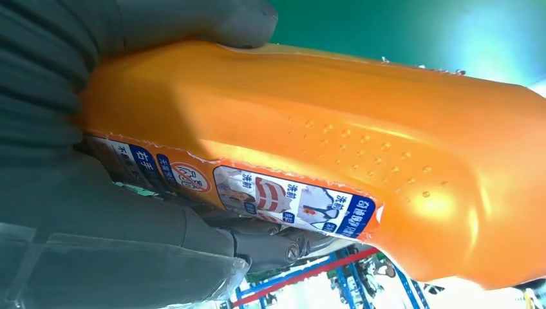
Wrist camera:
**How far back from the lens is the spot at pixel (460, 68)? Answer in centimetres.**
about 35.0 cm

